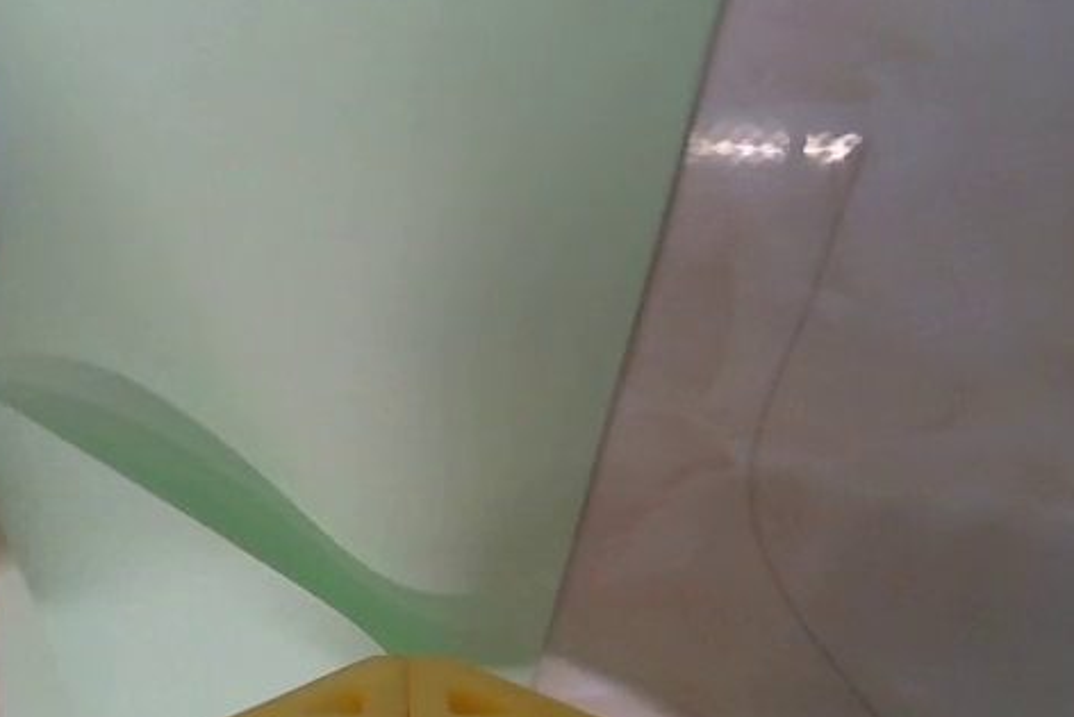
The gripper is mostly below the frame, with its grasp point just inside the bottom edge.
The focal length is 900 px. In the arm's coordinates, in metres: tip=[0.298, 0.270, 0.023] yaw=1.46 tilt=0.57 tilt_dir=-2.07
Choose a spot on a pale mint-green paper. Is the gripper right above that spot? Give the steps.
Pale mint-green paper: at (349, 69)
Where the gripper would land: (475, 635)
Error right in the picture ≈ -0.014 m
Error up in the picture ≈ 0.064 m
Picture right, in the arm's axes = (cos(yaw), sin(yaw)) = (cos(1.46), sin(1.46)) = (0.111, 0.994)
Picture up, in the arm's axes = (-sin(yaw), cos(yaw)) = (-0.994, 0.111)
Move = error right × picture right + error up × picture up = -0.014 × (0.111, 0.994) + 0.064 × (-0.994, 0.111) = (-0.065, -0.007) m
Target = tip + move = (0.298, 0.270) + (-0.065, -0.007) = (0.233, 0.263) m
Length of the move = √((-0.065)² + (-0.007)²) = 0.065 m
Lined up (within 0.02 m)? 0.065 ≥ 0.02, so no
